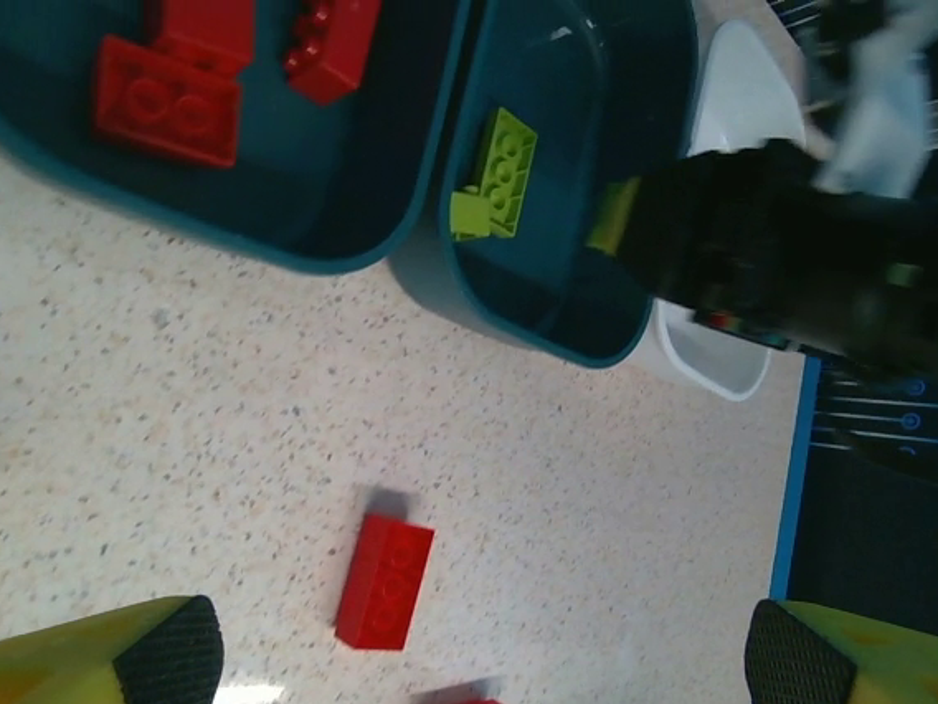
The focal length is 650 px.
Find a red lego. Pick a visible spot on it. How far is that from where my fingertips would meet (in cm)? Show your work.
Where the fingertips would meet: pixel (482, 632), depth ≈ 9.3 cm
Red lego: pixel (392, 554), depth ≈ 32.0 cm
Forward = object depth - fingertip depth = 32.0 - 9.3 = 22.7 cm
Right of the fingertips ≈ -4.2 cm
Down from the fingertips ≈ 4.5 cm
Total distance = √(forward² + right² + down²) = √(22.7² + (-4.2)² + 4.5²) = 23.5 cm
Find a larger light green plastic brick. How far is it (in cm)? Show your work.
Position in the image: (509, 144)
Edges: (492, 227), (514, 115)
Size in the image = √((514 - 492)² + (227 - 115)²) = 114 px
True size ≈ 6.5 cm
Depth = focal length · true size / size in the image = 650 · 6.5 / 114 = 37.1 cm
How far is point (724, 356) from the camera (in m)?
0.504
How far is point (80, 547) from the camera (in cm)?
24.7
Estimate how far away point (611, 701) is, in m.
0.496
